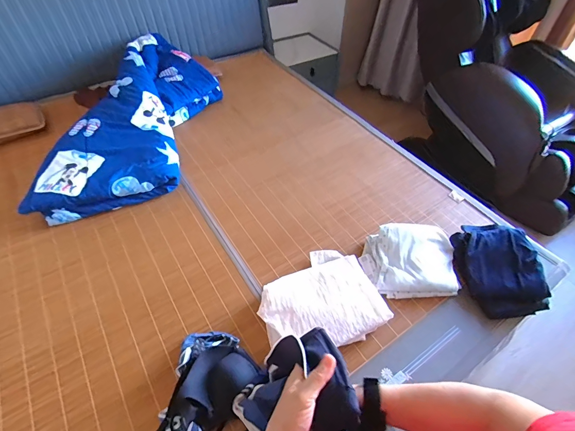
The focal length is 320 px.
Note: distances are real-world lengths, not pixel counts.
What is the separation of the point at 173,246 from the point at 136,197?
26.2 cm

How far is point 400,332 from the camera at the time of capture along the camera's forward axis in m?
0.888

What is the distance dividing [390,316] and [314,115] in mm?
1127

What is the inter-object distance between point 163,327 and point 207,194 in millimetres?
531

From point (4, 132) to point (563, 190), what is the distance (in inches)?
117.19

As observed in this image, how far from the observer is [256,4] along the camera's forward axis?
211.8cm

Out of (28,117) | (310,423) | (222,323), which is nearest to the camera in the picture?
(310,423)

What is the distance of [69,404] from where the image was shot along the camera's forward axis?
2.566 ft

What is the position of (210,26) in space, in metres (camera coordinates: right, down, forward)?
(-0.477, -1.186, 2.047)

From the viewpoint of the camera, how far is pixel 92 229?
114.5 centimetres

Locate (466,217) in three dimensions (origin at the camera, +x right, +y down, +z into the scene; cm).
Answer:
(67.7, 0.6, 117.9)

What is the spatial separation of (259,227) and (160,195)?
411mm

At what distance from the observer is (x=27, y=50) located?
1647 mm

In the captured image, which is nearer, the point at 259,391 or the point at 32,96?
the point at 259,391

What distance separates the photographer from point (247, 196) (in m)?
1.245

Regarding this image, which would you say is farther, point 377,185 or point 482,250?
point 377,185

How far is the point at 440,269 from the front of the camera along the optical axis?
38.99 inches

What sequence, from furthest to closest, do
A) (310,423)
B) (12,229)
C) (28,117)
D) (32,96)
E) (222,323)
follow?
(32,96)
(28,117)
(12,229)
(222,323)
(310,423)

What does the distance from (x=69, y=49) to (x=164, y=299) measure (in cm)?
154.0

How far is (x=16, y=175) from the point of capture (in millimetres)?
1374

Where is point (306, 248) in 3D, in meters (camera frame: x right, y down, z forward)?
(0.068, 0.113, 1.084)

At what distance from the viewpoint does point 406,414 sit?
0.406 meters

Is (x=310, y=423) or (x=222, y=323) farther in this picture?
(x=222, y=323)
